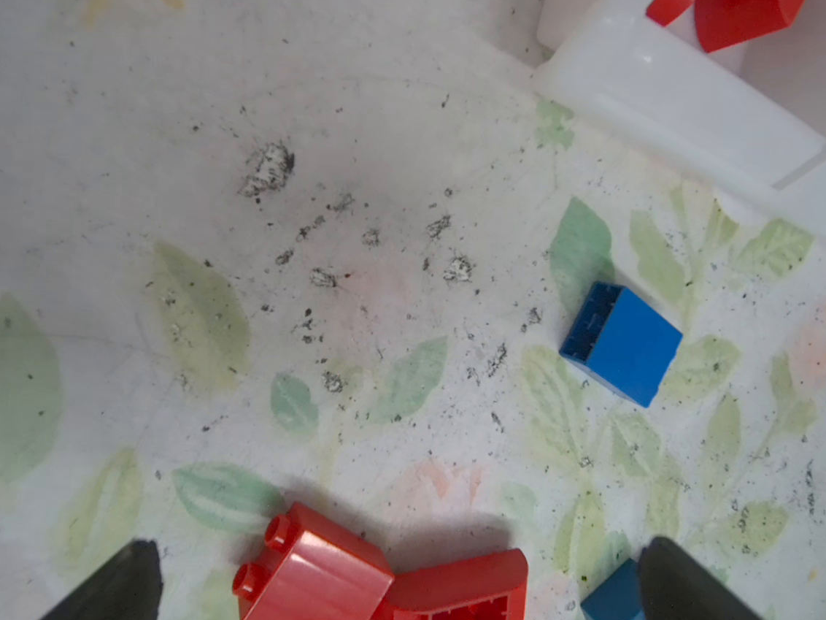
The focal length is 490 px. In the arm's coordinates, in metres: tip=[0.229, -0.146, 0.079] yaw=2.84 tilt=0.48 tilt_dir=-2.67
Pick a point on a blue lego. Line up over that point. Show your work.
Blue lego: pixel (621, 341)
Where the gripper would land: (332, 430)
Offset right in the picture ~ 0.105 m
Offset up in the picture ~ 0.021 m
Picture right, in the arm's axes = (cos(yaw), sin(yaw)) = (cos(2.84), sin(2.84)) = (-0.955, 0.297)
Picture up, in the arm's axes = (-sin(yaw), cos(yaw)) = (-0.297, -0.955)
Move = offset right * picture right + offset up * picture up = 0.105 * (-0.955, 0.297) + 0.021 * (-0.297, -0.955) = (-0.107, 0.011) m
New position = tip + move = (0.229, -0.146) + (-0.107, 0.011) = (0.122, -0.135) m
Distance to move = sqrt((-0.107)**2 + 0.011**2) = 0.108 m
Already lined up (within 0.02 m)? 0.108 >= 0.02, so no
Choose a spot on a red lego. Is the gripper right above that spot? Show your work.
Red lego: pixel (310, 591)
Where the gripper would land: (332, 430)
Offset right in the picture ~ -0.011 m
Offset up in the picture ~ -0.039 m
Picture right, in the arm's axes = (cos(yaw), sin(yaw)) = (cos(2.84), sin(2.84)) = (-0.955, 0.297)
Picture up, in the arm's axes = (-sin(yaw), cos(yaw)) = (-0.297, -0.955)
Move = offset right * picture right + offset up * picture up = -0.011 * (-0.955, 0.297) + (-0.039) * (-0.297, -0.955) = (0.022, 0.034) m
New position = tip + move = (0.229, -0.146) + (0.022, 0.034) = (0.251, -0.112) m
Distance to move = sqrt(0.022**2 + 0.034**2) = 0.040 m
Lined up (within 0.02 m)? 0.040 >= 0.02, so no
